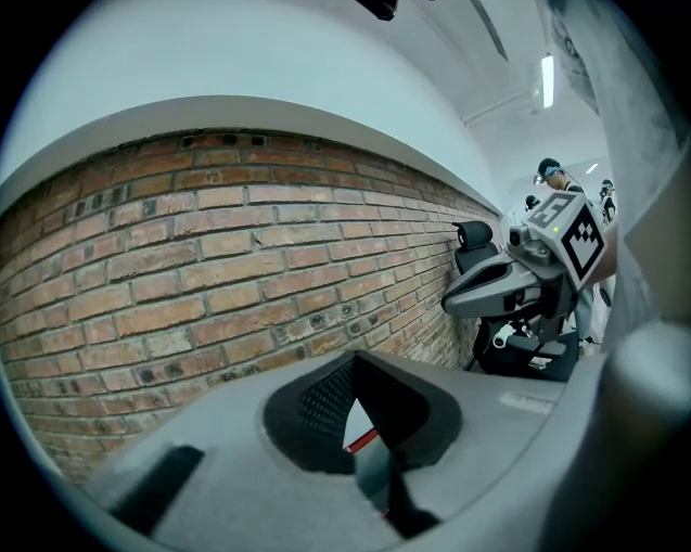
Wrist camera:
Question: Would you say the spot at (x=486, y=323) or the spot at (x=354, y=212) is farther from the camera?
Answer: The spot at (x=486, y=323)

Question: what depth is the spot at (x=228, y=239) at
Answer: 315 mm

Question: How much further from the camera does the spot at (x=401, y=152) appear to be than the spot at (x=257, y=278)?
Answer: 170 mm

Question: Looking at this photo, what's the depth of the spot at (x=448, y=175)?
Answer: 733 mm

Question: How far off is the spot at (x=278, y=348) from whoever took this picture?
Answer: 360 mm

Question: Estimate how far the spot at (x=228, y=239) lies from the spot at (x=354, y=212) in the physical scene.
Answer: 366 mm

